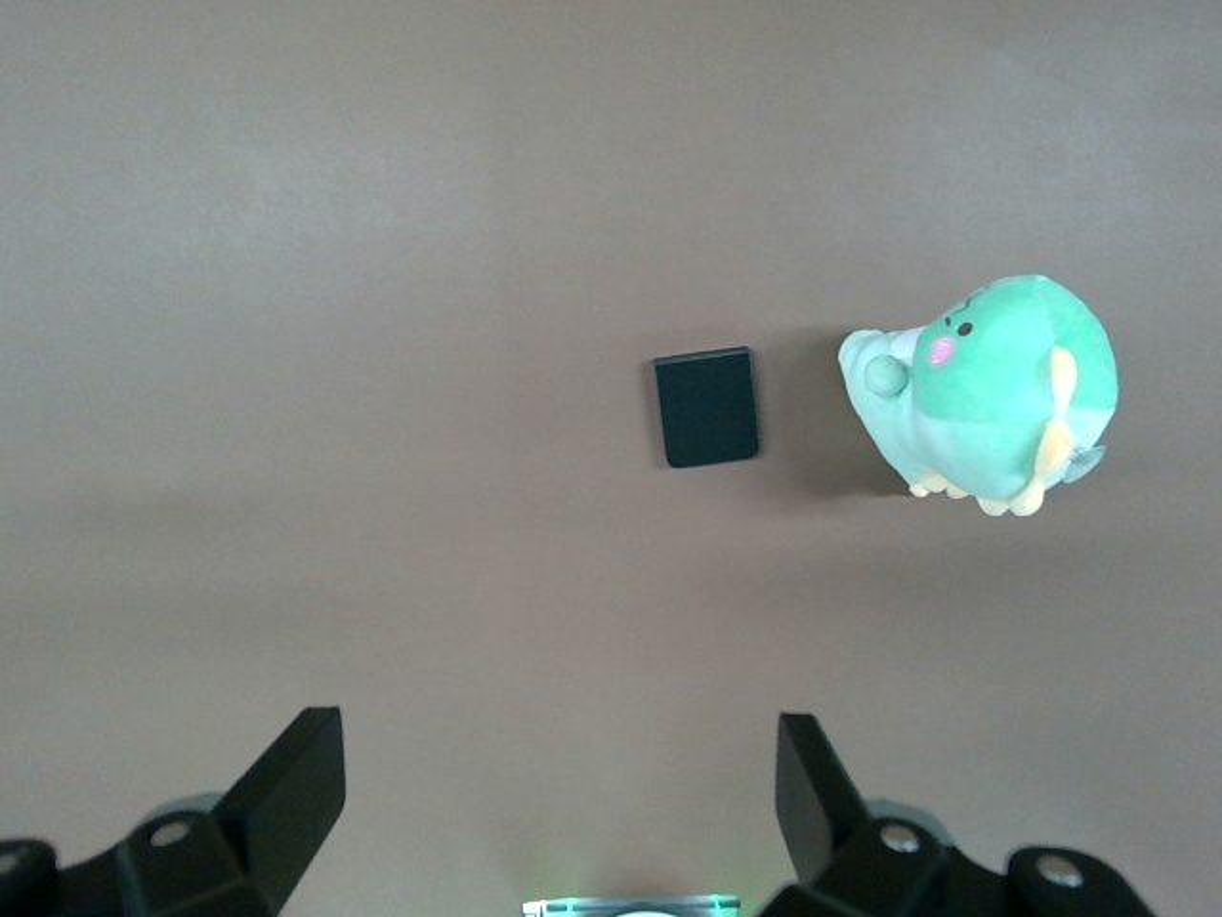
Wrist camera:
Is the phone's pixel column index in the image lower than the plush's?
yes
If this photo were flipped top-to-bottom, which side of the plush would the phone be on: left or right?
left
